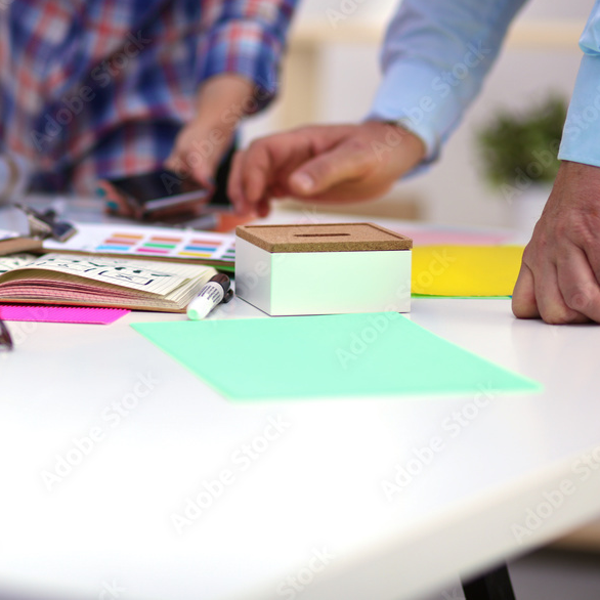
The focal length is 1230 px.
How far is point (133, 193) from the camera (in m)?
1.267
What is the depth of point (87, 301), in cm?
92.7
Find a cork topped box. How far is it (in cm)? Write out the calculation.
Location: (323, 268)
Endpoints: (234, 264), (411, 272)
Apparent size = sqrt((411 - 234)^2 + (272 - 264)^2) = 177 px
Real size ≈ 13.3 cm
Distance = focal length * real size / apparent size = 1230 * 13.3 / 177 = 92.4 cm
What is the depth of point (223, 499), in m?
0.632
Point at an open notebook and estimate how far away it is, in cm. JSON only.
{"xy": [63, 281], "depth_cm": 93.4}
